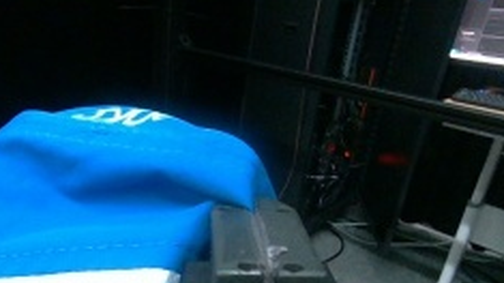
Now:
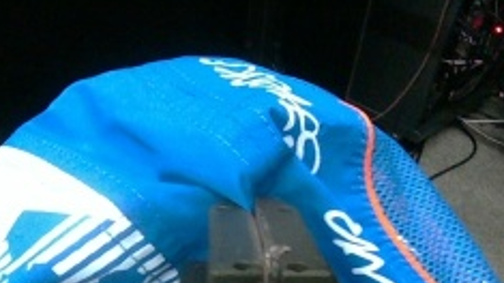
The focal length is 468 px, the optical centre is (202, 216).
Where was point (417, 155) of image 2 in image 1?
hidden
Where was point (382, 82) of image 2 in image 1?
hidden
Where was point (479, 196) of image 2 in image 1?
[348, 282]
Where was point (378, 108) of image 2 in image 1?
hidden
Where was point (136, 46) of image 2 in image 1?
hidden
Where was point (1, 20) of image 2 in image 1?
out of view
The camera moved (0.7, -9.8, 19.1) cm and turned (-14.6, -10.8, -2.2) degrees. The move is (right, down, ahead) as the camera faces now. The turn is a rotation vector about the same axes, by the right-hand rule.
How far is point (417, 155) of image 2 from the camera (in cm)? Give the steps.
Match in image 1: hidden, so can't triangulate
Depth ≈ 161.4 cm
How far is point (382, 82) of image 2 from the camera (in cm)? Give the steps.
Match in image 1: hidden, so can't triangulate
Depth ≈ 143.3 cm
